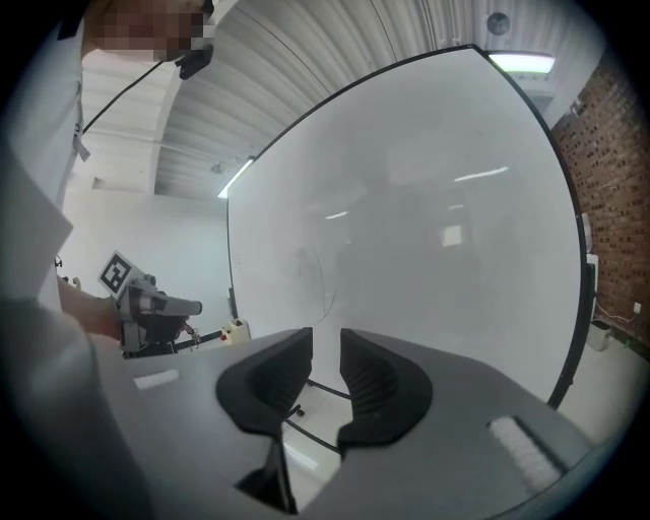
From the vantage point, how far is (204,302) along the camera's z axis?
214.6 cm

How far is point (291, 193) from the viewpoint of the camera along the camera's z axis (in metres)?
0.430

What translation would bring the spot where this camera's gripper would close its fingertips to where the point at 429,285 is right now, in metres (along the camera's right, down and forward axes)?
(0.186, 0.001, 0.129)

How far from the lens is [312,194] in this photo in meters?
0.385

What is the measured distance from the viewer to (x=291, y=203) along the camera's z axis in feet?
1.417

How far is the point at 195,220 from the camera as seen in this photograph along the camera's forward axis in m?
2.122

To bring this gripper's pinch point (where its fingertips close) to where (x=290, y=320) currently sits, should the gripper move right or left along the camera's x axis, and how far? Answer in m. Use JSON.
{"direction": "left", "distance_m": 0.102}

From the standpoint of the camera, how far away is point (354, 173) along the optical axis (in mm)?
312

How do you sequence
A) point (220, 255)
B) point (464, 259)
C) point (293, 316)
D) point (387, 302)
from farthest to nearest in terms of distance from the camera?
point (220, 255) → point (293, 316) → point (387, 302) → point (464, 259)

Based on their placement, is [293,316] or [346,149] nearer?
[346,149]

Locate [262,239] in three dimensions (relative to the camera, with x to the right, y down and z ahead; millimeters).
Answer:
(-229, -56, 530)

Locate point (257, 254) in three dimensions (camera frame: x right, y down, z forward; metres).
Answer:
(-0.259, -0.001, 0.554)

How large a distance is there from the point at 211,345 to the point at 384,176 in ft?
10.553

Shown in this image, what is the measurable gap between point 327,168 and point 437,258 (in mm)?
315

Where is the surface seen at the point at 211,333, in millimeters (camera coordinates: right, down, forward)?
(-2035, 1409, 2196)

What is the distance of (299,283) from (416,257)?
0.303 metres

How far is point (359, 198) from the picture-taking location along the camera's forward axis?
31.0 centimetres

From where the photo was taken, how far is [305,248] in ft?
1.331

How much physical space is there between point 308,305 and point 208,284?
2.700 metres

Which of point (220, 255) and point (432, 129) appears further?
point (220, 255)

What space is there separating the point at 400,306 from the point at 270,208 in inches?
18.69

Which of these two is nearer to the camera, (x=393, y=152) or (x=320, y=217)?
(x=393, y=152)

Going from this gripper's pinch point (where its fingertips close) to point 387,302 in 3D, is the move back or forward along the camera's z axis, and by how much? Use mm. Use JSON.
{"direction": "forward", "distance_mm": 173}

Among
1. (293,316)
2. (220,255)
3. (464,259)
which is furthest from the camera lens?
(220,255)

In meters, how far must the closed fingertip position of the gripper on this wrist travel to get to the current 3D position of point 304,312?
0.331

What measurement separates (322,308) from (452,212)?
0.343 meters

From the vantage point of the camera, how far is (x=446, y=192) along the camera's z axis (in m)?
0.212
